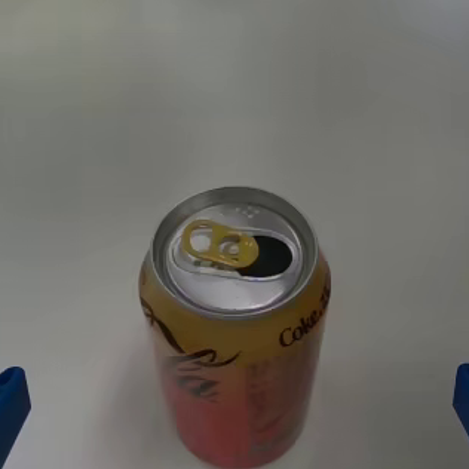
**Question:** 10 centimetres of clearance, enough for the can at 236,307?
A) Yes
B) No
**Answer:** A

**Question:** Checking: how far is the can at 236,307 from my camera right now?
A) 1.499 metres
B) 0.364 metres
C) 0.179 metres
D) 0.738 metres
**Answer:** C

